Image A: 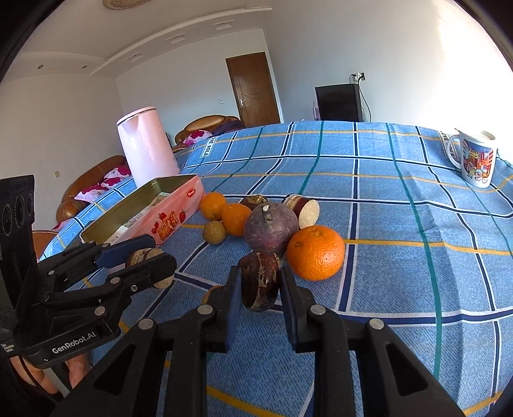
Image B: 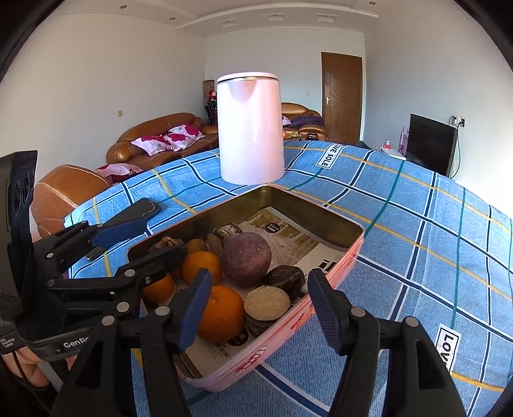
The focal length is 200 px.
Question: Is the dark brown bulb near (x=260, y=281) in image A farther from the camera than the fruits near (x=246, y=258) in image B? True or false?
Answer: false

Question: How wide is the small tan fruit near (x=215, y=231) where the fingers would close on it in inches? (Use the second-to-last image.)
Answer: approximately 1.0 inches

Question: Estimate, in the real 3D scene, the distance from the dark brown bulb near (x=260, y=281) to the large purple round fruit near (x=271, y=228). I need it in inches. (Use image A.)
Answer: approximately 2.5 inches

